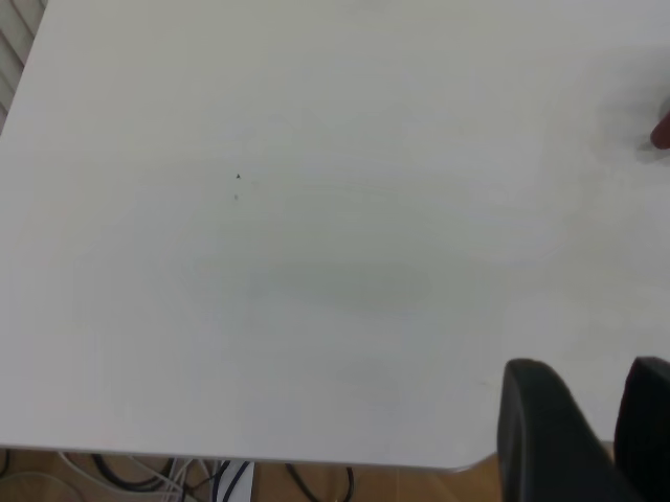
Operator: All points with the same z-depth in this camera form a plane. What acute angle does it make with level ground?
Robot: 28 deg.
